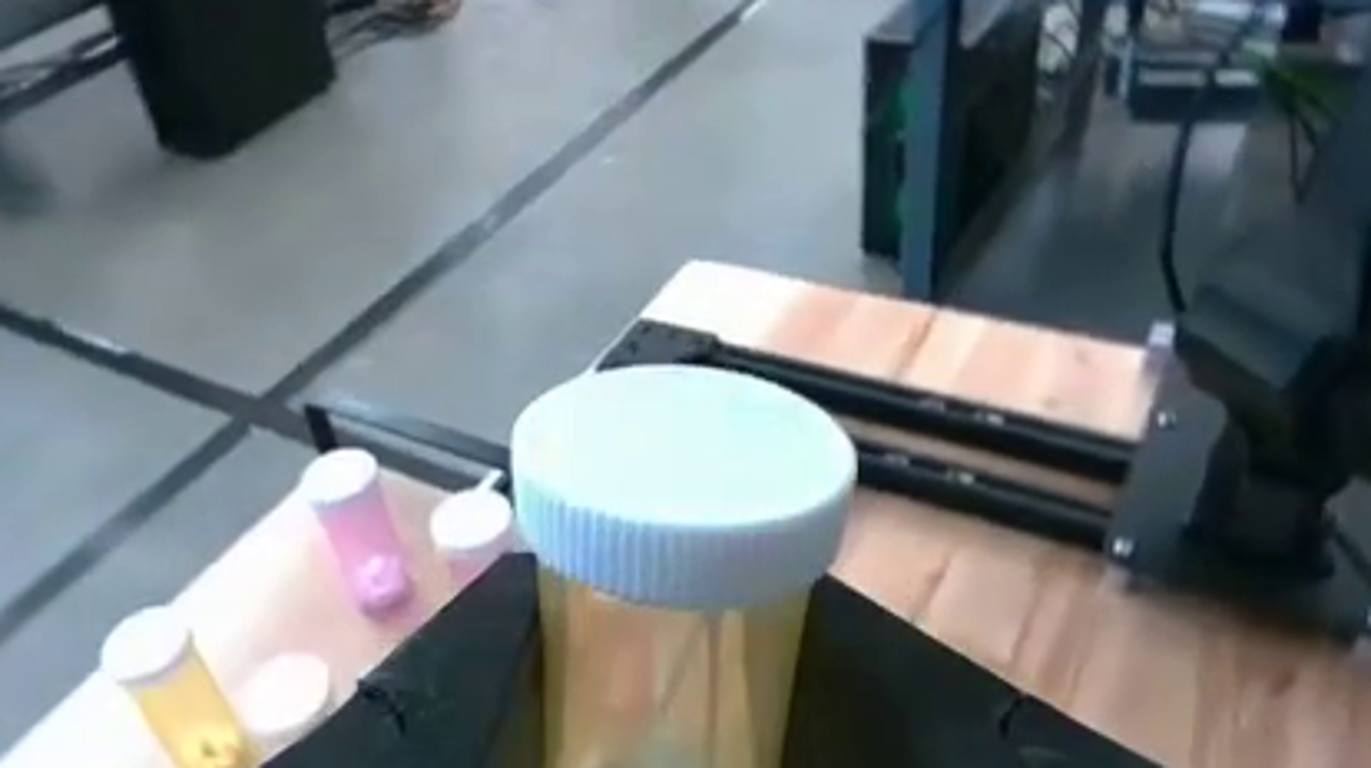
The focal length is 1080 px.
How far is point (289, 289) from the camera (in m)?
2.653
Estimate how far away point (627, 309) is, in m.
2.358
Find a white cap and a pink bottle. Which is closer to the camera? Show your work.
White cap: at (680, 465), depth ≈ 8.8 cm
Pink bottle: at (342, 481), depth ≈ 37.1 cm
Depths: 8.8 < 37.1
Closer: white cap
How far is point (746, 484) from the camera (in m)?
0.086
